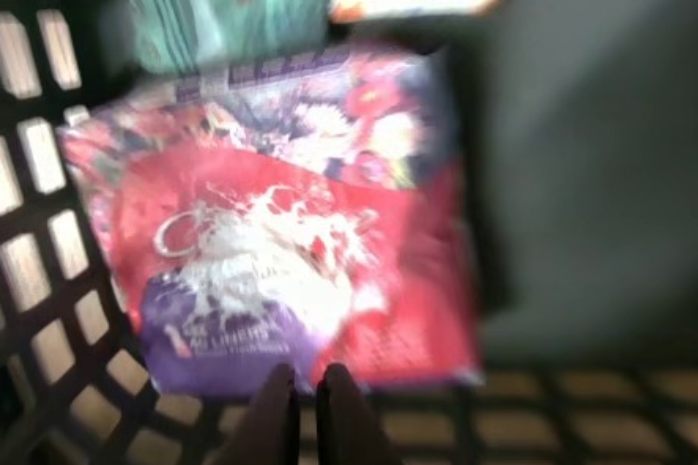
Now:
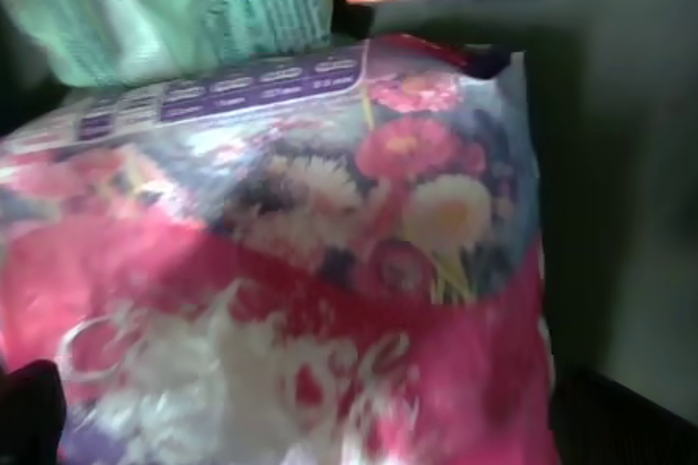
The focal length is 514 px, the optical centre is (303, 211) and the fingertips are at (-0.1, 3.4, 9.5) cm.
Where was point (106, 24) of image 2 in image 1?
[193, 30]
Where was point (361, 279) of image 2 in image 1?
[348, 175]
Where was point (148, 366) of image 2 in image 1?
[215, 244]
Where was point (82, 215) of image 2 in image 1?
[178, 146]
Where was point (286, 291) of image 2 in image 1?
[304, 186]
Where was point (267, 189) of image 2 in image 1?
[294, 125]
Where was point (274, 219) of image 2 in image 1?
[298, 142]
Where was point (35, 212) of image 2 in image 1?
[147, 145]
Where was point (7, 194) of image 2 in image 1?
[129, 135]
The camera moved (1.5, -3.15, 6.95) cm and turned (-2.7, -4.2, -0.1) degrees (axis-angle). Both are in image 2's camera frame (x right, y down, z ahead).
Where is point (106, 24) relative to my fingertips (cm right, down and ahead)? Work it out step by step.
Match in image 1: (193, 30)
Lens distortion: small
Corrected for the turn = (193, 30) rotated by (2.7, 4.2, 0.1) degrees = (231, 5)
Disparity in x = 231 - 106 = 125 px
Pixels from centre = 231 - 303 = -72 px
Depth = (focal length × move right - pixels from centre × move ahead) / disparity = (514 × 1.5 - (-72) × 6.95) / 125 = (771 - (-500.4)) / 125 = 1271.4 / 125 = 10.2 cm
Right of the camera = (x - centre x) × depth / focal length = (106 - 303) × 10.2 / 514 = -3.9 cm
Down from the camera = (y - centre y) × depth / focal length = (24 - 211) × 10.2 / 514 = -3.7 cm
Offset = (right, down, depth) - fingertips = (-3.9, -3.7, 10.2) - (-0.1, 3.4, 9.5) = (-3.8, -7.1, 0.7) cm
Between the fingers? no
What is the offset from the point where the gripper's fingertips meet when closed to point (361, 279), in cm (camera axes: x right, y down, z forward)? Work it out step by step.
Match in image 1: (348, 175)
Lens distortion: small
Corrected for the turn = (348, 175) rotated by (2.7, 4.2, 0.1) degrees = (387, 150)
Disparity in y = 150 - 279 = -129 px
Pixels from centre = 150 - 211 = -61 px
Depth = (focal length × move down - pixels from centre × move ahead) / disparity = (514 × (-3.15) - (-61) × 6.95) / (-129) = (-1619.1 - (-423.95)) / (-129) = -1195.15 / (-129) = 9.3 cm
Right of the camera = (x - centre x) × depth / focal length = (361 - 303) × 9.3 / 514 = 1.0 cm
Down from the camera = (y - centre y) × depth / focal length = (279 - 211) × 9.3 / 514 = 1.2 cm
Offset = (right, down, depth) - fingertips = (1.0, 1.2, 9.3) - (-0.1, 3.4, 9.5) = (1.1, -2.2, -0.2) cm
Between the fingers? no
